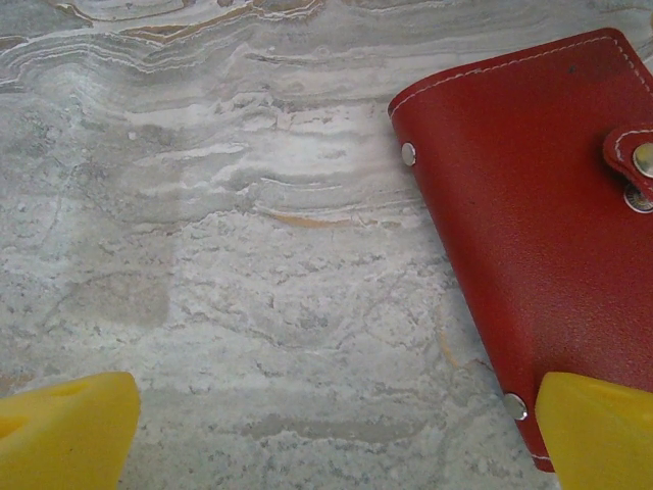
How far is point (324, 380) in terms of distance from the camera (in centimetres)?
10.7

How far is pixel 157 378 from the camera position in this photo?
0.11 m

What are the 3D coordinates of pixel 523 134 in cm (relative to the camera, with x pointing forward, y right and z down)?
(10.9, 5.3, -3.0)

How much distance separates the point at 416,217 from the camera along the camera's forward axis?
120 mm

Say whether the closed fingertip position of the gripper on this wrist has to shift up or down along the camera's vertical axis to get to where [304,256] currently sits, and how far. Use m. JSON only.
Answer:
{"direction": "up", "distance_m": 0.032}

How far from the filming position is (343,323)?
111mm

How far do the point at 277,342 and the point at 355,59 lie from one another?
9.4cm

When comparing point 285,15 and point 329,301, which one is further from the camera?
point 285,15

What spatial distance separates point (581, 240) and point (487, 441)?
5.8 cm

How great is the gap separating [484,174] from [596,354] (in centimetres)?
5.2

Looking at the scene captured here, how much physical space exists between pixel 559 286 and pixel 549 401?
28 millimetres

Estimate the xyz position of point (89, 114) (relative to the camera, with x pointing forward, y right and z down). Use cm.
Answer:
(12.5, -7.6, -4.1)

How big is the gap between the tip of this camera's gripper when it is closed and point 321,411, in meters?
0.01

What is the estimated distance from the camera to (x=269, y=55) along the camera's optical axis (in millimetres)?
132

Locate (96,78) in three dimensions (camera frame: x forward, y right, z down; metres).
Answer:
(0.128, -0.076, -0.054)

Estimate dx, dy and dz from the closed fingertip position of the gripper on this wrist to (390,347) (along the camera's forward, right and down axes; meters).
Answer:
(0.017, 0.015, -0.007)

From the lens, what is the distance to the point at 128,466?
100mm

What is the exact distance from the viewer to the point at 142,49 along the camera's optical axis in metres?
0.13

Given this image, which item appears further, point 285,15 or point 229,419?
point 285,15

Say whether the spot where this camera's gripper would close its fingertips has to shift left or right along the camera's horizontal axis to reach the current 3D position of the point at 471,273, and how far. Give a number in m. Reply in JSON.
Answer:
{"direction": "right", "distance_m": 0.035}

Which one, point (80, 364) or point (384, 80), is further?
point (384, 80)

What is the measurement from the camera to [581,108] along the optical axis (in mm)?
111

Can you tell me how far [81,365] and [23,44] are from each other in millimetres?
107

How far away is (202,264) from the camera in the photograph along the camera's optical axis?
11.4 centimetres

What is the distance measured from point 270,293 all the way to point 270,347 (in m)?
0.01
